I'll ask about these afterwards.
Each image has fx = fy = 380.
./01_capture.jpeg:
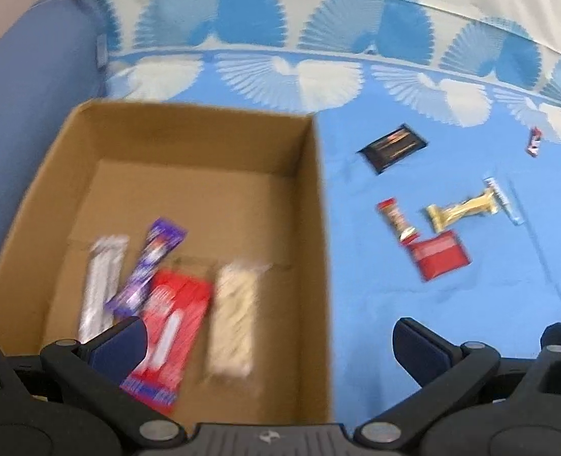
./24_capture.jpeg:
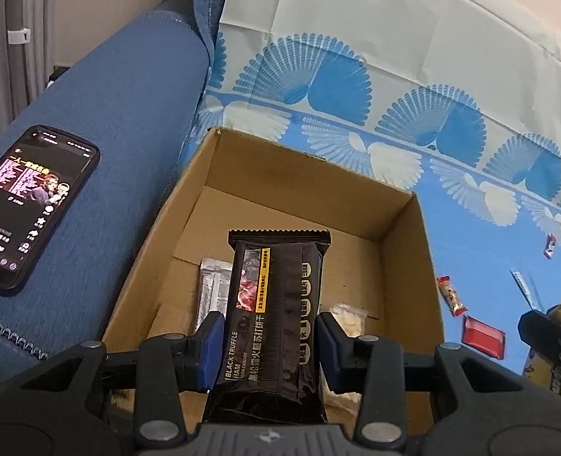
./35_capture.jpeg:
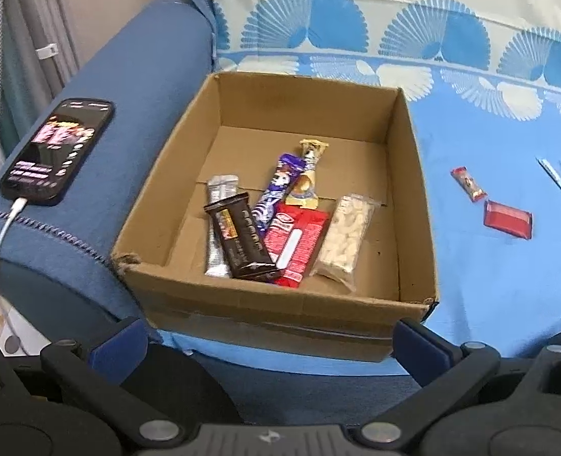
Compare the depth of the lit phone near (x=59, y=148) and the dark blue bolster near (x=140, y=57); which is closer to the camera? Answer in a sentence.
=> Comparing how far the lit phone near (x=59, y=148) and the dark blue bolster near (x=140, y=57) are from the camera, the nearer is the lit phone.
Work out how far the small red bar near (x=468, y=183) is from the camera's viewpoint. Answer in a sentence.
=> Measured from the camera, the small red bar near (x=468, y=183) is 21.6 inches away.
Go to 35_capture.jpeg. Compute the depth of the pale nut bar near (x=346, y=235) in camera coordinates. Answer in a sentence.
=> From the lens, the pale nut bar near (x=346, y=235) is about 16.6 inches away.
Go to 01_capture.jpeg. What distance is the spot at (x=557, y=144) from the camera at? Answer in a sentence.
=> The z-distance from the camera to the spot at (x=557, y=144) is 26.3 inches.
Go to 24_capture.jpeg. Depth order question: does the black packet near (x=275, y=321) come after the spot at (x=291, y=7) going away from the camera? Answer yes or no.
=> No
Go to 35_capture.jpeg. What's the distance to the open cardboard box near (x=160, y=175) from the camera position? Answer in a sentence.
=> From the lens, the open cardboard box near (x=160, y=175) is about 15.8 inches away.
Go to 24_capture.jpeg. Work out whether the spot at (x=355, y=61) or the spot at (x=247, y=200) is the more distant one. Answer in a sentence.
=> Checking the spot at (x=355, y=61) against the spot at (x=247, y=200), the farther from the camera turns out to be the spot at (x=355, y=61).
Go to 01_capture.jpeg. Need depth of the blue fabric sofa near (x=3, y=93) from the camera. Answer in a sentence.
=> Relative to the camera, the blue fabric sofa near (x=3, y=93) sits at a depth of 14.0 inches.
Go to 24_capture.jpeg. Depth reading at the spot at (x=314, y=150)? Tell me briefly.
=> The depth at the spot at (x=314, y=150) is 28.2 inches.
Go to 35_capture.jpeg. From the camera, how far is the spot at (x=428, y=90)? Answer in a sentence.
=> The distance from the camera to the spot at (x=428, y=90) is 28.8 inches.
